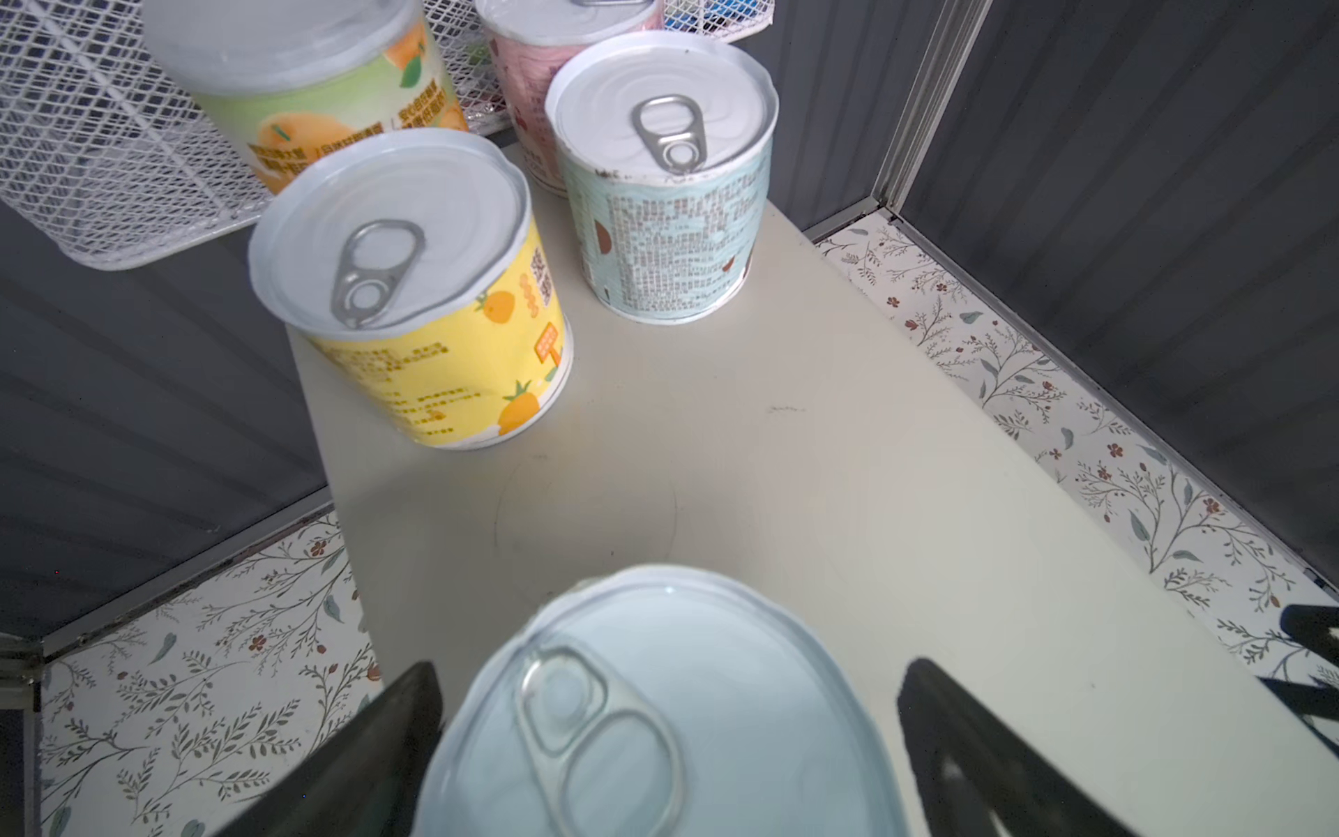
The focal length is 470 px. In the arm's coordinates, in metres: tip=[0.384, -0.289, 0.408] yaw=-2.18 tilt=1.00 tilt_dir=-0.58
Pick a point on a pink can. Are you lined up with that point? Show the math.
Pink can: at (541, 33)
Going straight down, the gripper lands at: (672, 698)
Offset right in the image ≈ -0.045 m
Offset up in the image ≈ 0.197 m
Image right, in the arm's axes = (cos(yaw), sin(yaw)) = (cos(-2.18), sin(-2.18)) = (-0.572, -0.820)
Image up, in the arm's axes = (-sin(yaw), cos(yaw)) = (0.820, -0.572)
Move = offset right × image right + offset up × image up = -0.045 × (-0.572, -0.820) + 0.197 × (0.820, -0.572) = (0.187, -0.076) m
Target = tip + move = (0.384, -0.289) + (0.187, -0.076) = (0.571, -0.365) m
Length of the move = √(0.187² + (-0.076)²) = 0.202 m
Lined up (within 0.02 m)? 0.202 ≥ 0.02, so no
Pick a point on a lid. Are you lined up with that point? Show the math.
Lid: at (402, 219)
Going straight down, the gripper lands at: (672, 698)
Offset right in the image ≈ -0.073 m
Offset up in the image ≈ 0.109 m
Image right, in the arm's axes = (cos(yaw), sin(yaw)) = (cos(-2.18), sin(-2.18)) = (-0.572, -0.820)
Image up, in the arm's axes = (-sin(yaw), cos(yaw)) = (0.820, -0.572)
Move = offset right × image right + offset up × image up = -0.073 × (-0.572, -0.820) + 0.109 × (0.820, -0.572) = (0.131, -0.002) m
Target = tip + move = (0.384, -0.289) + (0.131, -0.002) = (0.515, -0.291) m
Length of the move = √(0.131² + (-0.002)²) = 0.131 m
Lined up (within 0.02 m)? 0.131 ≥ 0.02, so no
